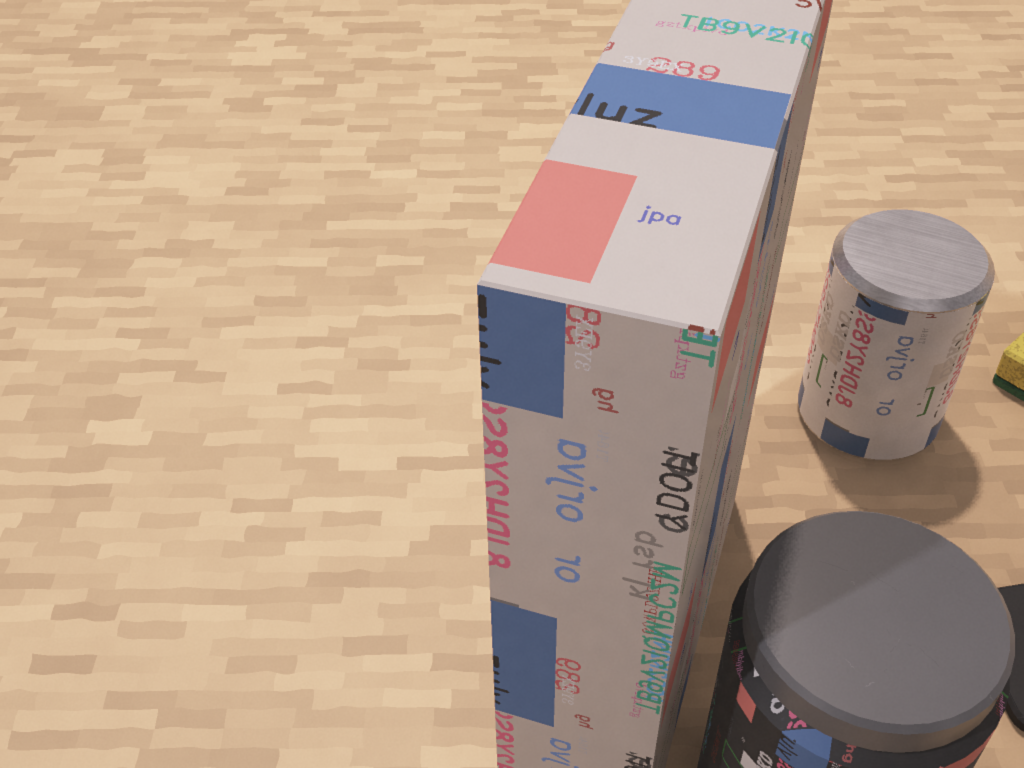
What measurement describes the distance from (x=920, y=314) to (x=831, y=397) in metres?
0.074

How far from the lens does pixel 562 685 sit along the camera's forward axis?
0.364 metres

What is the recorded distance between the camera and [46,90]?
34.02 inches

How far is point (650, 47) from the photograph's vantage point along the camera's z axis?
32.5 centimetres

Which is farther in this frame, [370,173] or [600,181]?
[370,173]

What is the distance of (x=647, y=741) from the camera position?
0.371 metres

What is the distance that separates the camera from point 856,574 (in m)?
0.377

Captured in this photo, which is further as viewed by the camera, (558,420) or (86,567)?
(86,567)

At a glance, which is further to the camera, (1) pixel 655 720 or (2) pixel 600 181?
(1) pixel 655 720

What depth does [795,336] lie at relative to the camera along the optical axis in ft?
2.207

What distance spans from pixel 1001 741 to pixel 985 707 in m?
0.175

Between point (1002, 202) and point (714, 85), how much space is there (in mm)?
519

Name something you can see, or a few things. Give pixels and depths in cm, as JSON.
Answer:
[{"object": "jar", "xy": [860, 652], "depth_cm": 35.7}]

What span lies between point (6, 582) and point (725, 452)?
1.194ft

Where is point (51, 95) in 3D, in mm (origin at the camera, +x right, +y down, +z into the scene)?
(-335, -210, 859)

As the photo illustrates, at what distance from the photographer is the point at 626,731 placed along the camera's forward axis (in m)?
0.371

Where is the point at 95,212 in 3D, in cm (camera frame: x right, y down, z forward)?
(-26.8, -11.0, 76.1)

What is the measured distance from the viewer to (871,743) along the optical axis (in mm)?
347
